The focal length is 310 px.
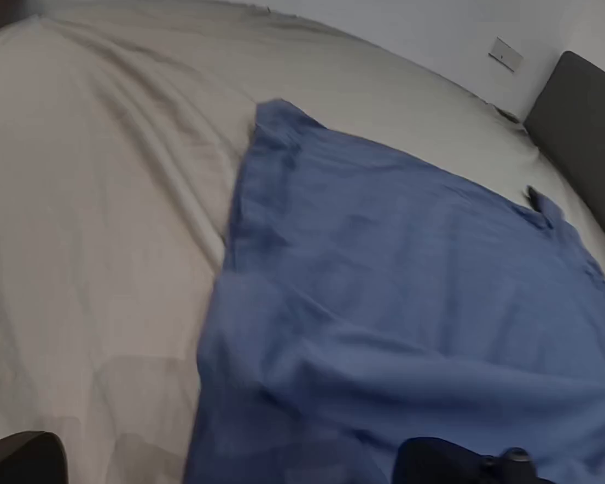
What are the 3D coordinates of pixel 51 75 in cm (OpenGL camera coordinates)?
(-33.4, 26.1, -30.7)

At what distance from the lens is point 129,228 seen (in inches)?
6.99

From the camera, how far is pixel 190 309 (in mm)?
157

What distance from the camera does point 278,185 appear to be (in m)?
0.246

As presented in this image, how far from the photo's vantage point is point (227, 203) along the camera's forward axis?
219 millimetres

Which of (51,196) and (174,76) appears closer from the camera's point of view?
(51,196)

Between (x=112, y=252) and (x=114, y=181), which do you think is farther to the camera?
(x=114, y=181)

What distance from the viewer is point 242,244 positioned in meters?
0.196

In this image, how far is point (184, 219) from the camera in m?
0.197

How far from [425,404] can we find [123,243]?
208 mm

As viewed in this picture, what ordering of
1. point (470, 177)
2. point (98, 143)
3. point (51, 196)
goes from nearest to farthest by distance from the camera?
1. point (51, 196)
2. point (98, 143)
3. point (470, 177)

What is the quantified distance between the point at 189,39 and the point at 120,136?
0.411 m

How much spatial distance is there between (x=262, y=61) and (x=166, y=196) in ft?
1.328

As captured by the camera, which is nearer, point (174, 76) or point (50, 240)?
point (50, 240)

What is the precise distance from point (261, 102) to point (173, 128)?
131 mm

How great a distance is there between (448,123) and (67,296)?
0.714m

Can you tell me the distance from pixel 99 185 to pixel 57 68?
0.337m

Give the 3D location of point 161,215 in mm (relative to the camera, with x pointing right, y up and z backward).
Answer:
(-93, 19, -193)

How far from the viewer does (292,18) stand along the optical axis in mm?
966

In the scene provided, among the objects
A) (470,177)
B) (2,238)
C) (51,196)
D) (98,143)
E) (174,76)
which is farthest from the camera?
(470,177)

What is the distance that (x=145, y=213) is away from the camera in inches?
7.48

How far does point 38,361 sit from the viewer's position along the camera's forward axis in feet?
0.352

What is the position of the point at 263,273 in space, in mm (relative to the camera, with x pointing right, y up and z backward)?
(-23, -19, -187)
